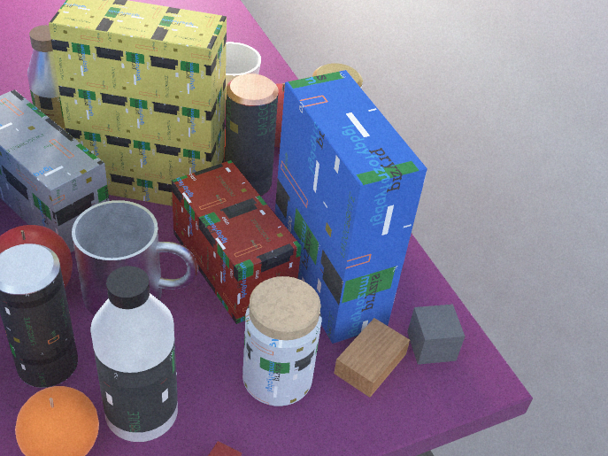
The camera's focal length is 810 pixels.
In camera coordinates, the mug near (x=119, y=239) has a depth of 78 cm.
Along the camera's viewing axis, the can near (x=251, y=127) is 82 cm out.
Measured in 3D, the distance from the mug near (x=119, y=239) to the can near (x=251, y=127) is 17 cm.
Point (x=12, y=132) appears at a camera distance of 80 cm.
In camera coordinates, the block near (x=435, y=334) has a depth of 74 cm.
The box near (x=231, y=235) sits 75 cm from the camera.
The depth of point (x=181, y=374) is 73 cm.
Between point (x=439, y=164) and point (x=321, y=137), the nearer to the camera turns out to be point (x=321, y=137).
